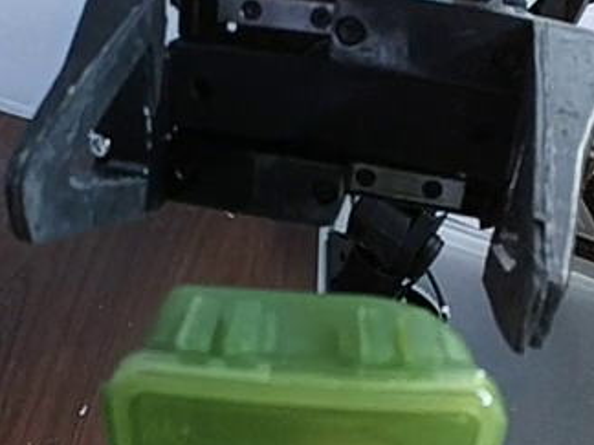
distance camera to the point at (134,156): 160 millimeters
lens-to-point at (32,255) distance: 542 millimeters
depth of the point at (541,281): 89 millimeters
sensor-to-point at (455,354) distance: 63 millimeters
